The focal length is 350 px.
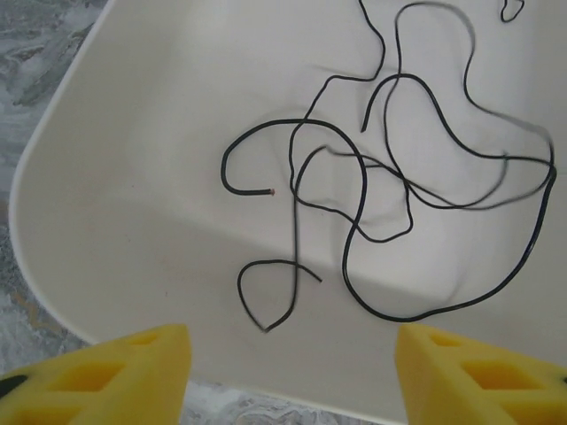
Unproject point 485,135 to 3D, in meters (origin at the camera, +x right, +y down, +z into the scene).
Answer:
(0.142, -0.056, 0.249)

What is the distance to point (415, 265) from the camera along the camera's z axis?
8.52 inches

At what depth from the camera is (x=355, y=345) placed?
18.8cm

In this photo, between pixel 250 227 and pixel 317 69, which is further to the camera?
pixel 317 69

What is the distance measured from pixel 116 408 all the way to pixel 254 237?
0.460 feet

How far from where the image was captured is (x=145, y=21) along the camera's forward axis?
0.147 metres

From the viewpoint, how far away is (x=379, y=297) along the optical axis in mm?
206

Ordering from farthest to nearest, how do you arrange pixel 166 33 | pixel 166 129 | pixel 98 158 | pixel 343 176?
pixel 343 176 → pixel 166 129 → pixel 166 33 → pixel 98 158

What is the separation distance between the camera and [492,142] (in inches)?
9.75

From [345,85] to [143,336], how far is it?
202 mm

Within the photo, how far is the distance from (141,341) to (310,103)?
18.1 centimetres

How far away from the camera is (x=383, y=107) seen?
23.5 centimetres

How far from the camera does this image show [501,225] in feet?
0.751

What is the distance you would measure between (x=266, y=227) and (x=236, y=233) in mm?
17

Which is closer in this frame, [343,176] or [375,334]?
[375,334]

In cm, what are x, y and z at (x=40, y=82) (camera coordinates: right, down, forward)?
(-13.4, -7.1, 18.6)

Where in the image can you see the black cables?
(361,181)

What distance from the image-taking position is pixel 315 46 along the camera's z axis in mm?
232
